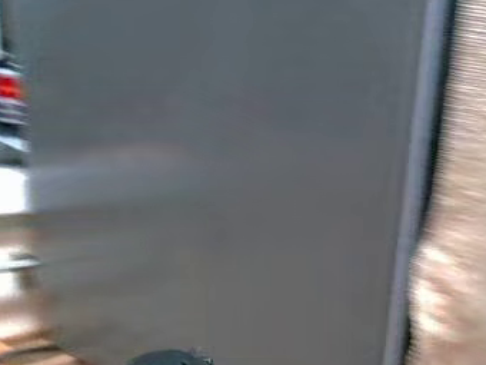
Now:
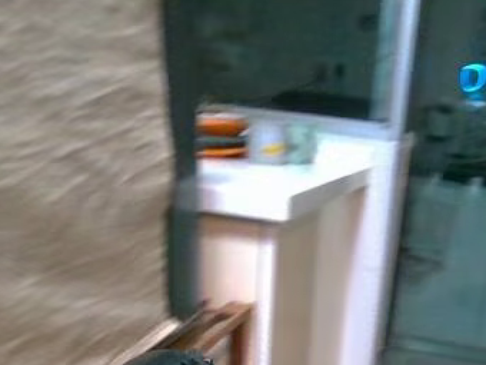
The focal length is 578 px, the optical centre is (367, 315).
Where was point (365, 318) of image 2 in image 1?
out of view
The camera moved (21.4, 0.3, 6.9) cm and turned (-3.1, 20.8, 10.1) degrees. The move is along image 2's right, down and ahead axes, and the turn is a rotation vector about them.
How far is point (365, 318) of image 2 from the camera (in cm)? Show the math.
In image 1: out of view, so can't triangulate
Depth by eye ≈ 127.7 cm
